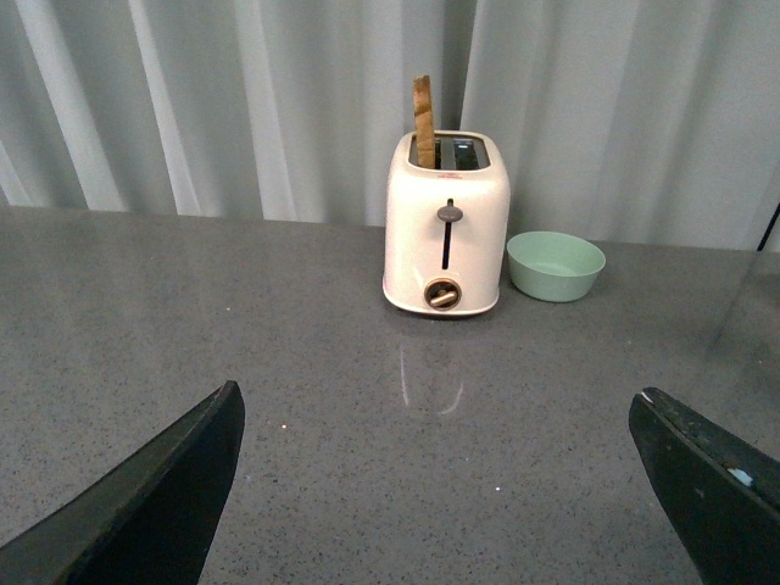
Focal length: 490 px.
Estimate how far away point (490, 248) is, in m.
0.500
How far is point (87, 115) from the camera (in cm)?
71.7
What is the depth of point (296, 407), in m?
0.439
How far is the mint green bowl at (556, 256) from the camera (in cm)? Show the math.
Actual span ≈ 11.4 cm
Opposite edges: (510, 266), (603, 266)
Span in pixels = 603 - 510 = 93 px
Depth = focal length × actual span / span in pixels = 490 × 11.4 / 93 = 60.1 cm
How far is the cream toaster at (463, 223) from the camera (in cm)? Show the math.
Actual span ≈ 12.2 cm
Opposite edges: (387, 220), (506, 226)
Span in pixels = √((506 - 387)² + (226 - 220)²) = 119 px
Depth = focal length × actual span / span in pixels = 490 × 12.2 / 119 = 50.2 cm
